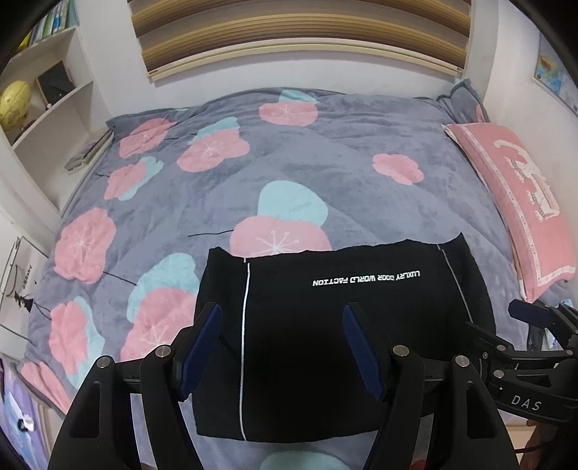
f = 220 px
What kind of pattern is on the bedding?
Large pink and pale blue flowers
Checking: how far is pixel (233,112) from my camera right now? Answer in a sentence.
The estimated depth of pixel (233,112) from the camera is 73.6 centimeters.
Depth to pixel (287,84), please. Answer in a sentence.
From the viewpoint of this photo, pixel (287,84) is 75.6 centimeters away.
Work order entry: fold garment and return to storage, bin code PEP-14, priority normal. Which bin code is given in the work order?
The bin code is PEP-14.
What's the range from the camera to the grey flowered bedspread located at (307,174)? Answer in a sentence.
The distance from the camera to the grey flowered bedspread located at (307,174) is 54.5 centimeters.
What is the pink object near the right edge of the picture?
It is a pink pillow with pale lettering on it.
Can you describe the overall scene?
A black garment lies on a bed with grey floral bedding, and two dark gripper arms reach in from the bottom of the picture. A pink pillow is at the right, white shelves are at the left, and a brown striped blind hangs at the top.
